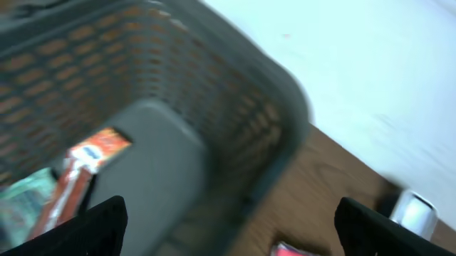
> Is the gripper more to the left than the grey plastic basket at <141, 67> is? (yes/no)
no
> How far is the grey plastic basket at <141, 67> in front of your fingers, counting only the direction they point? In mm, please.
333 mm
